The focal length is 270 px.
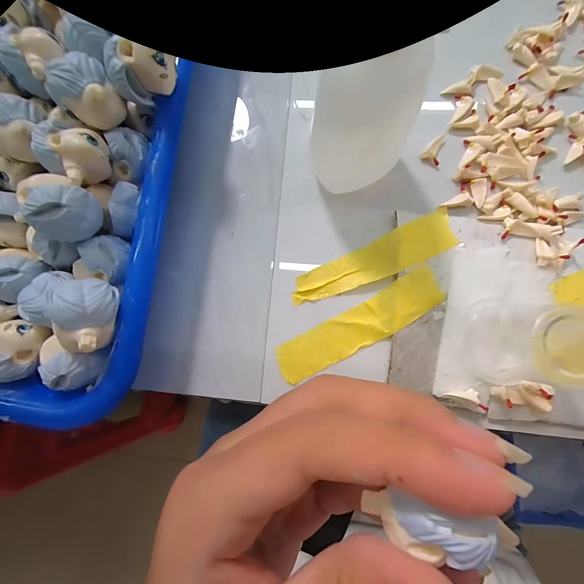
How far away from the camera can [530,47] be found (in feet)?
0.465

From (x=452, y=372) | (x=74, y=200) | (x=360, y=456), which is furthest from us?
(x=452, y=372)

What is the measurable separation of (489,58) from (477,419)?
186 millimetres

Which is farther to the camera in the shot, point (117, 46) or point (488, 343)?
point (488, 343)

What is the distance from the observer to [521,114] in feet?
0.446

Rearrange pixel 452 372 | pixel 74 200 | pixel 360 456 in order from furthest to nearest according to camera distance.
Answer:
1. pixel 452 372
2. pixel 74 200
3. pixel 360 456

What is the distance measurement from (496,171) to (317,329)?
0.118 meters

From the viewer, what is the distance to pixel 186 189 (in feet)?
0.440

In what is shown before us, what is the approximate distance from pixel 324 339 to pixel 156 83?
0.432 feet

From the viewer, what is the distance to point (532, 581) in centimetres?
23.1

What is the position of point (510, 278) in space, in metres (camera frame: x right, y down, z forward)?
(0.101, -0.006, 0.124)

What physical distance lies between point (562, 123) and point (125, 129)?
21.1cm

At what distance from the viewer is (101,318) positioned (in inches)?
3.98

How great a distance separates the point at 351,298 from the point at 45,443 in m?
0.575

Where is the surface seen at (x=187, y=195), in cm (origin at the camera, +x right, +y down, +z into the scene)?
(-5.2, -4.8, 13.4)

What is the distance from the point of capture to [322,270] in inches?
5.38

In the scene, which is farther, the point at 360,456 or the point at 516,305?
the point at 516,305

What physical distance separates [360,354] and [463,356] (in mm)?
45

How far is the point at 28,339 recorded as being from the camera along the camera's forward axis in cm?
11.4

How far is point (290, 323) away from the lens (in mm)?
135

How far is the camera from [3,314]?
11.8cm

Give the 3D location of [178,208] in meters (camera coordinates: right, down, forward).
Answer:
(-0.055, -0.040, 0.130)

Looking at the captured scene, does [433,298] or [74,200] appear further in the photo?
[433,298]
